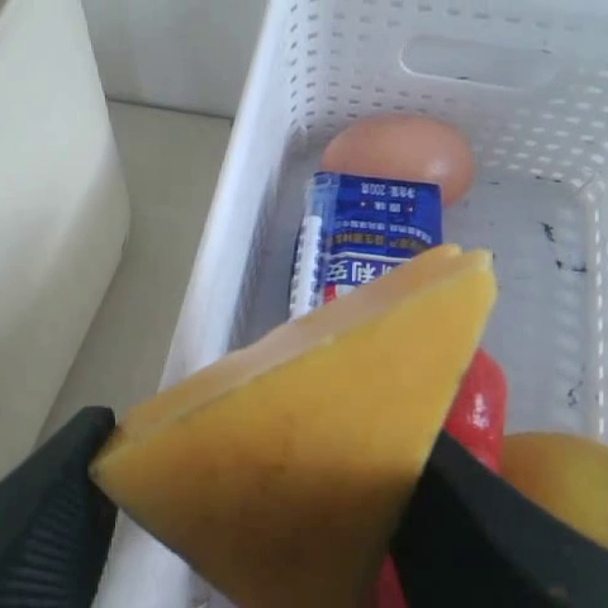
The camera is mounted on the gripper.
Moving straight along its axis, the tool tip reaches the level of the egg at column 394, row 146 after 13 cm.
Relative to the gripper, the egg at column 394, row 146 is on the right.
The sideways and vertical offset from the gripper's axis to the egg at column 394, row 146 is 5 cm right and 4 cm up.
